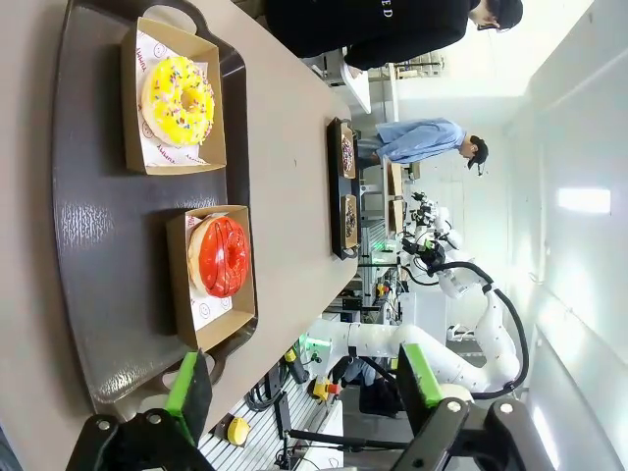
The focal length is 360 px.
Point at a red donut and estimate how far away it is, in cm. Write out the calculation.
Position in the image: (219, 255)
Edges: (218, 218), (218, 296)
Size in the image = 296 − 218 = 78 px
True size ≈ 8.6 cm
Distance from the camera = focal length × true size ÷ size in the image = 360 × 8.6 ÷ 78 = 39.7 cm
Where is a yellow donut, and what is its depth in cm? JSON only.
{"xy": [178, 95], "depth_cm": 29.1}
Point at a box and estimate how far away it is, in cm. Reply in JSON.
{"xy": [183, 43], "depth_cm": 31.9}
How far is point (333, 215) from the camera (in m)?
0.935
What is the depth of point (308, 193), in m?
0.768
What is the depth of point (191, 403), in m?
0.105
